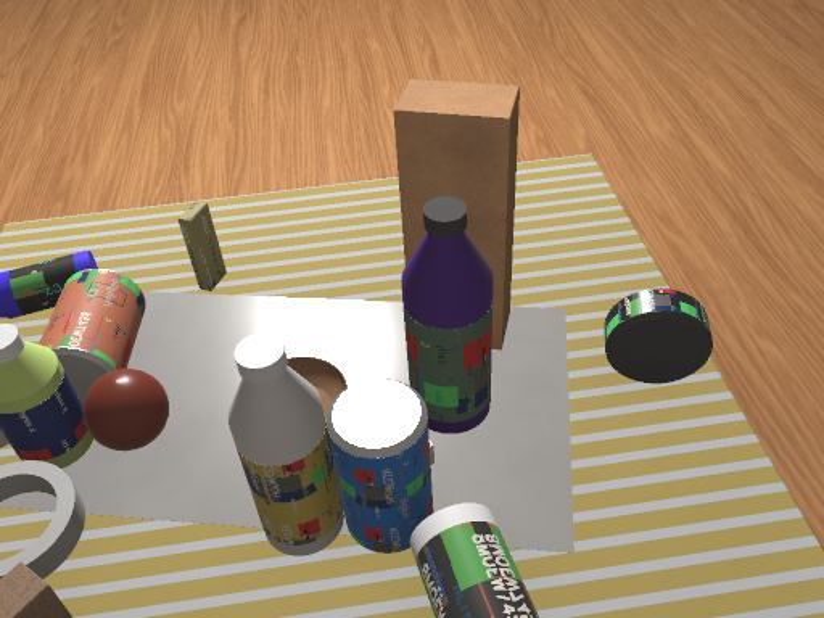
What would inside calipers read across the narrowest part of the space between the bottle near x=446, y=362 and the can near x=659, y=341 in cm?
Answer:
9.8 centimeters
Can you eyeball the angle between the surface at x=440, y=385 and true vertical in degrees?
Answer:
0°
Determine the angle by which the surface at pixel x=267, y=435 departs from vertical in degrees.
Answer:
26°
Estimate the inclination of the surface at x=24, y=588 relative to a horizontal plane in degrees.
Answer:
0°
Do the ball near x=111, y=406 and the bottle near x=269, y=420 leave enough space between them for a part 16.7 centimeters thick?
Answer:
No
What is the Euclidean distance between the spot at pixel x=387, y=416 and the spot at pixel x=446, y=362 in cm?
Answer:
9.7 centimeters
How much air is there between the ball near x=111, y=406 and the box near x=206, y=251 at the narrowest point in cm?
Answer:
15.1 centimeters
